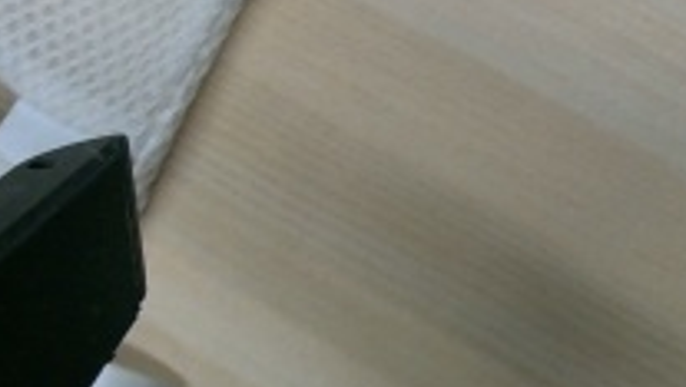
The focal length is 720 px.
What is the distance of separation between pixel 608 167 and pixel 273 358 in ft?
0.261

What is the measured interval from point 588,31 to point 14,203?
120 millimetres

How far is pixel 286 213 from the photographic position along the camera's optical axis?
6.16 inches

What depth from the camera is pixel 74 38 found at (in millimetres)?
169

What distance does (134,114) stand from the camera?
0.539 ft

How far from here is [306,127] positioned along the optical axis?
15.8 centimetres

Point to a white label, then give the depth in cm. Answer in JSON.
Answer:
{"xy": [31, 127], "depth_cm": 16.8}

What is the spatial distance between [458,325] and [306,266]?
0.111 feet

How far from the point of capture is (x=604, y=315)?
14.3 cm

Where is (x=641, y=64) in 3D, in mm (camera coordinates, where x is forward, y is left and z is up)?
(148, -64, 28)

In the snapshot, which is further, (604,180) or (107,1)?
(107,1)

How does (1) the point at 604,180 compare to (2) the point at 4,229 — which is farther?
(1) the point at 604,180

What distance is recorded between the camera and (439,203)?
151 millimetres

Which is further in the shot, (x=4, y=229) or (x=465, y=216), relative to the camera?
(x=465, y=216)

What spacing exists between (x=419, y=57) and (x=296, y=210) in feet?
0.139

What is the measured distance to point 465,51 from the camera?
154 mm

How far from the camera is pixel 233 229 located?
158 millimetres

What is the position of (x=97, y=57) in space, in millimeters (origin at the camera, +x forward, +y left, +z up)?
(168, 55, 31)
